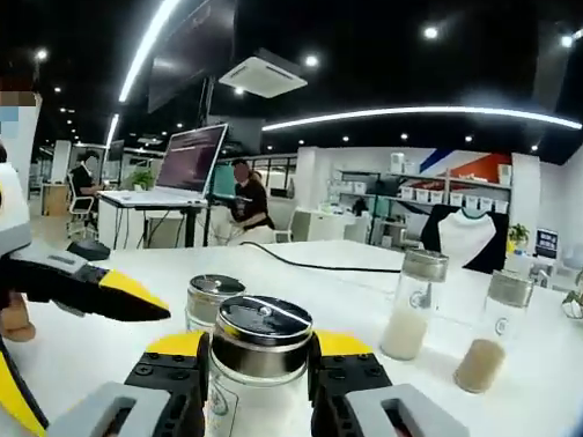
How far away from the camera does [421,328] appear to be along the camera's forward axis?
222mm

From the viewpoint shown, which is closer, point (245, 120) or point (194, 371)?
point (194, 371)

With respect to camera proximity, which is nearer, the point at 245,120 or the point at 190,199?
the point at 190,199

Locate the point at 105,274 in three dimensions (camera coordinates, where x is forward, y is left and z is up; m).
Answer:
(0.128, 0.125, -0.039)

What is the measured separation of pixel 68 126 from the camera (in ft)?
13.024

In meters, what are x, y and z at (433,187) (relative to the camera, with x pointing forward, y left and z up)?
(4.425, -2.950, 0.632)

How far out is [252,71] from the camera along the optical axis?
272.9 cm

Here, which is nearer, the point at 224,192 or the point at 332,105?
the point at 224,192

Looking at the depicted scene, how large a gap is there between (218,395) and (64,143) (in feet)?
23.687

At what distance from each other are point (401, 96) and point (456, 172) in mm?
2011

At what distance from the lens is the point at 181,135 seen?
2.699ft

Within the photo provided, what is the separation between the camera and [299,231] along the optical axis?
3.826 m

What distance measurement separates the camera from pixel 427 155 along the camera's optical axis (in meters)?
4.700

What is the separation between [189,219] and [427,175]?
195.85 inches

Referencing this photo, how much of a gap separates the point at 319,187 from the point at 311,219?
93.48 inches

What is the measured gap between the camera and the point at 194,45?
602mm

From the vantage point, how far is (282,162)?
5950mm

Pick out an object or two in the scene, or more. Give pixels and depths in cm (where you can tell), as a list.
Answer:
- metal lid (263, 321): 9.6 cm
- white table (354, 294): 43.9 cm
- black cable (315, 266)
- seasoning bottle (259, 376): 8.4 cm
